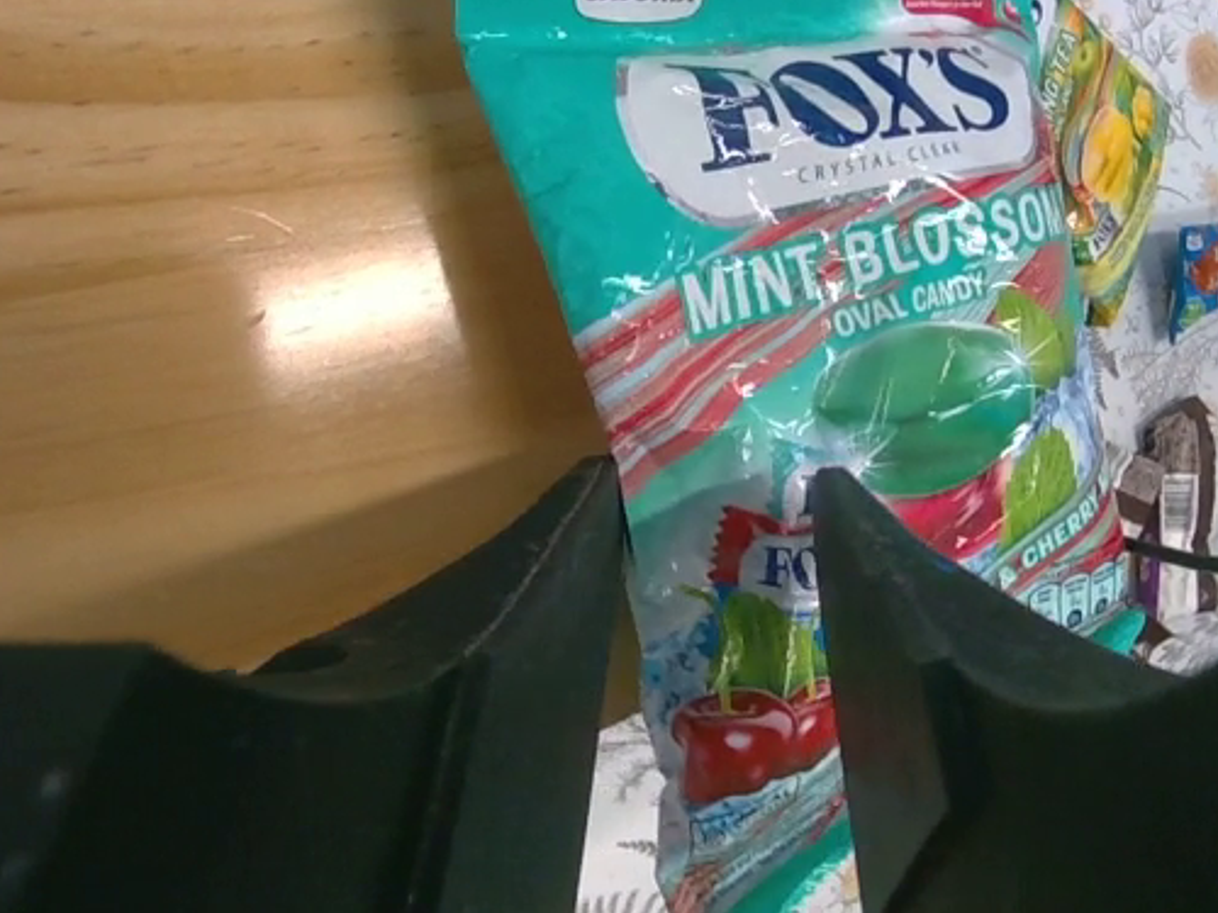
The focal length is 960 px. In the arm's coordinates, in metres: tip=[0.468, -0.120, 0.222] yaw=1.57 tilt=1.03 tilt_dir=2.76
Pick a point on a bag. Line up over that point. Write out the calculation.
Bag: at (768, 115)
Spot straight below the gripper: (715, 482)
Offset right in the image ≈ 0.008 m
Offset up in the image ≈ 0.058 m
Image right, in the arm's axes = (cos(yaw), sin(yaw)) = (cos(1.57), sin(1.57)) = (0.001, 1.000)
Image up, in the arm's axes = (-sin(yaw), cos(yaw)) = (-1.000, 0.001)
Move = offset right × image right + offset up × image up = 0.008 × (0.001, 1.000) + 0.058 × (-1.000, 0.001) = (-0.058, 0.008) m
Target = tip + move = (0.468, -0.120) + (-0.058, 0.008) = (0.410, -0.112) m
Length of the move = √((-0.058)² + 0.008²) = 0.059 m
Lined up already (within 0.02 m)? 0.059 ≥ 0.02, so no
